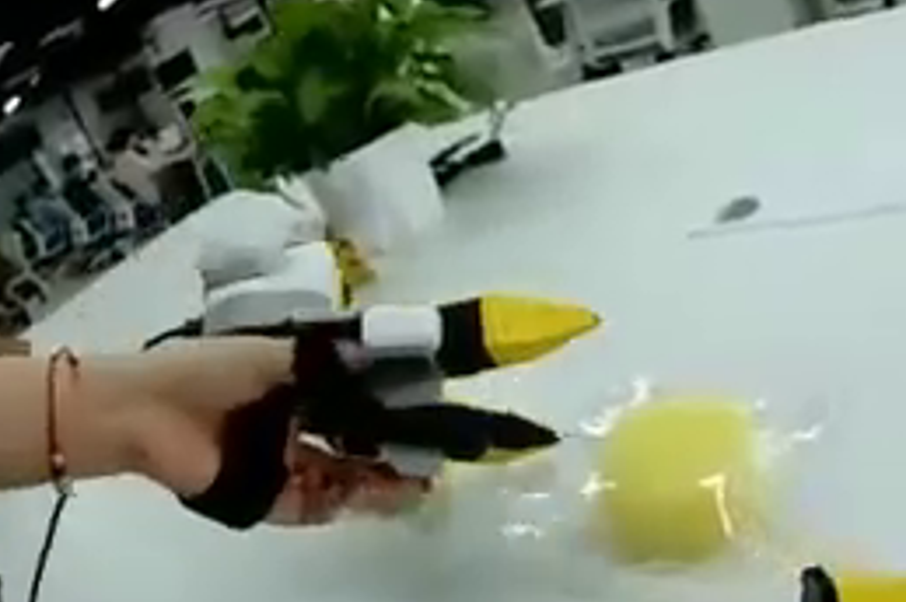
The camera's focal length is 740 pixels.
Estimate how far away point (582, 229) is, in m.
0.693
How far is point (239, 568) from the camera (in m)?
0.440
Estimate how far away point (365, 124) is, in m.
0.839
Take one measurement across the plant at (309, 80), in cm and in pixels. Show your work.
Physical span ≈ 37.2 cm
Opposite edges: (198, 123), (482, 14)
Span in the image = √((482 - 198)² + (123 - 14)²) = 304 px
